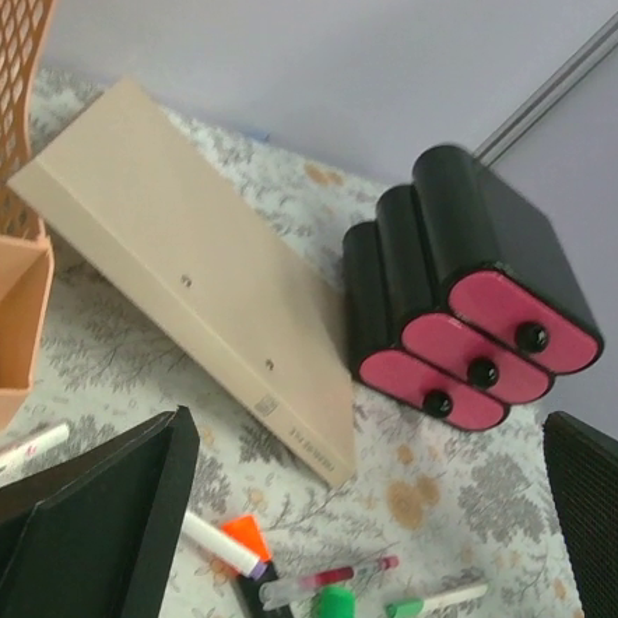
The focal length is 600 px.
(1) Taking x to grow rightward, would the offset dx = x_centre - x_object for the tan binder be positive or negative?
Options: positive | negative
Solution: positive
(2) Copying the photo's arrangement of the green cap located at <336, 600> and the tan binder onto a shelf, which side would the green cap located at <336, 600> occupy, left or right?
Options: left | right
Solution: right
